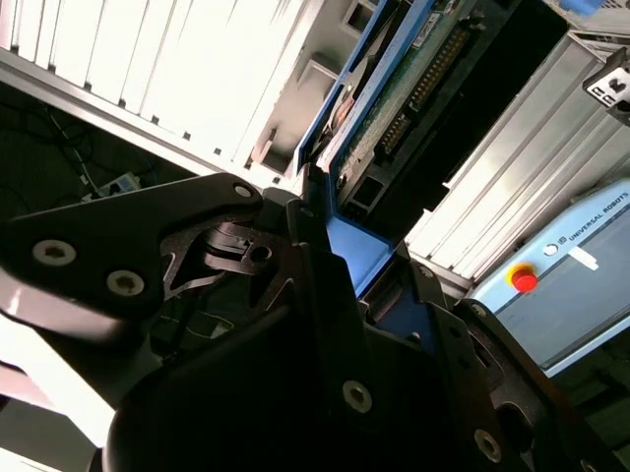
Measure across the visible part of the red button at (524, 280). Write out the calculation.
True size ≈ 3.1 cm
Opposite edges: (516, 272), (533, 289)
Size in pixels = √((533 − 516)² + (289 − 272)²) = 24 px
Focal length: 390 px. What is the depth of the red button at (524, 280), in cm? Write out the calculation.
Depth = focal length × true size / size in pixels = 390 × 3.1 / 24 = 50.4 cm
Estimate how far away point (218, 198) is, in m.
0.101
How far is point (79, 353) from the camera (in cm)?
6.5
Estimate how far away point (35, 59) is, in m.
0.424
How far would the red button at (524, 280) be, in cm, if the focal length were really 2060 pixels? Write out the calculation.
Depth = focal length × true size / size in pixels = 2060 × 3.1 / 24 = 266.1 cm
